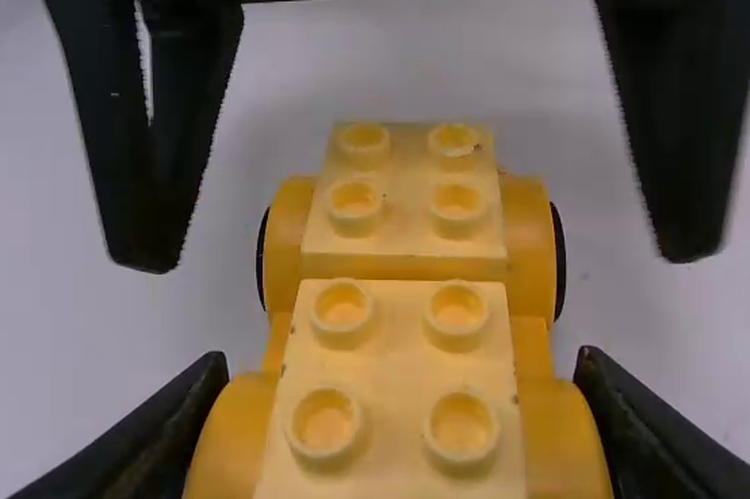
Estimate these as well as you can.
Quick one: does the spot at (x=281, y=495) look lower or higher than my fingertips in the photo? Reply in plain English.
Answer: In the photo, the spot at (x=281, y=495) appears lower than the fingertips.
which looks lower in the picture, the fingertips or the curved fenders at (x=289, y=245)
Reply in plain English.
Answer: The fingertips are lower in the picture.
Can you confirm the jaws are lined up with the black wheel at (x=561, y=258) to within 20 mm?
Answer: no
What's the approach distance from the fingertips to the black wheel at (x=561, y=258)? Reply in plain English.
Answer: The gripper's remaining advance to be level with the black wheel at (x=561, y=258) is 0.02 m.
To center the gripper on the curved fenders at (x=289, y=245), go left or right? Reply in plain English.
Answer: With the gripper as reference, the curved fenders at (x=289, y=245) sits to the left.
